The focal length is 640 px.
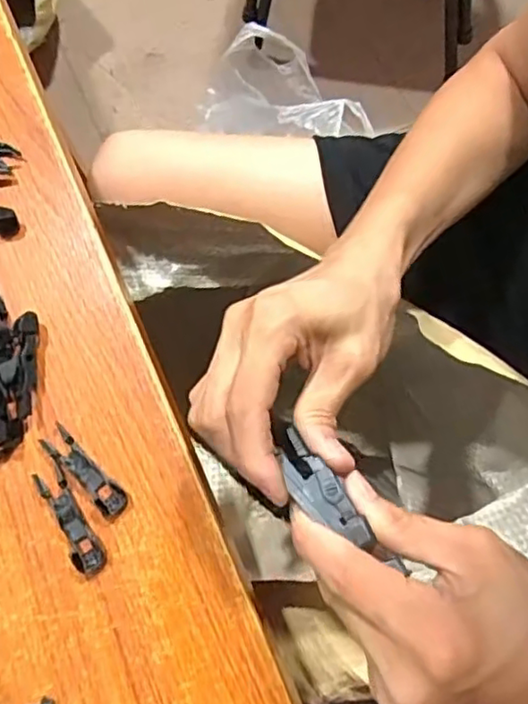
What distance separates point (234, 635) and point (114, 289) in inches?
7.33

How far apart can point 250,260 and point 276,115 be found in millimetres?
428

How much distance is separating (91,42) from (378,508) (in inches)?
45.53

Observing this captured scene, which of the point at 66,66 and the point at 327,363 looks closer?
the point at 327,363

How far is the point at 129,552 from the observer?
1.063 ft

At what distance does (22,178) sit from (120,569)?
9.09 inches

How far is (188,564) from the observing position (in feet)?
1.06

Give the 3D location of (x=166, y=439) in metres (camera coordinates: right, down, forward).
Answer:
(-0.051, 0.044, 0.336)

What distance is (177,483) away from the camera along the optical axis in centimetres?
33.0

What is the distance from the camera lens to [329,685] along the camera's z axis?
39.5cm

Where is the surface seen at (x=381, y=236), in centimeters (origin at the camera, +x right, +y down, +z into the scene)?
(5.7, -5.6, 30.5)

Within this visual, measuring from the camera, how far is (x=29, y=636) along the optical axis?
318 mm

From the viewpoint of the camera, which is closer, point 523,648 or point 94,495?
point 523,648

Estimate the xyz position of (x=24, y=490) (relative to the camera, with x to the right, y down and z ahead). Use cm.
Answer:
(-12.2, 6.9, 33.3)

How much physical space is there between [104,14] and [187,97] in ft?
0.86

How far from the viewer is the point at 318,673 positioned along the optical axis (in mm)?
400

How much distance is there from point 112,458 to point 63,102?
0.92m

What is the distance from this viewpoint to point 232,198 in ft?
1.54

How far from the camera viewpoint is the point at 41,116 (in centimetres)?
38.9

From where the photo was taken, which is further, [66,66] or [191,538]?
[66,66]

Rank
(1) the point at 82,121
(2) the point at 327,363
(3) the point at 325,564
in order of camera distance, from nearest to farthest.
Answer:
(3) the point at 325,564, (2) the point at 327,363, (1) the point at 82,121

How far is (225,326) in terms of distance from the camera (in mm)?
269

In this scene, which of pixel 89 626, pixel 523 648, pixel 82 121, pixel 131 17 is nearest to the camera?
pixel 523 648
